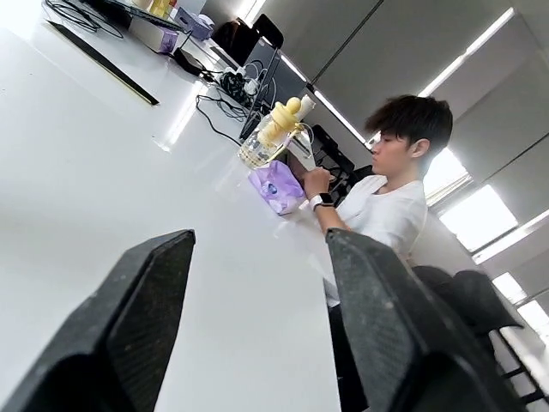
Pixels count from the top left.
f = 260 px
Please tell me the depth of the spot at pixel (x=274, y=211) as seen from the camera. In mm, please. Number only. 547
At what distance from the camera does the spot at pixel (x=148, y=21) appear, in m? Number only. 0.675
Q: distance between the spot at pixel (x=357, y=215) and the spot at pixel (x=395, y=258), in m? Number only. 0.786
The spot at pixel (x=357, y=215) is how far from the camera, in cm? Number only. 81.8
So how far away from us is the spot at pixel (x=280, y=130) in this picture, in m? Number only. 0.602
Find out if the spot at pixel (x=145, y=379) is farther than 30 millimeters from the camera yes
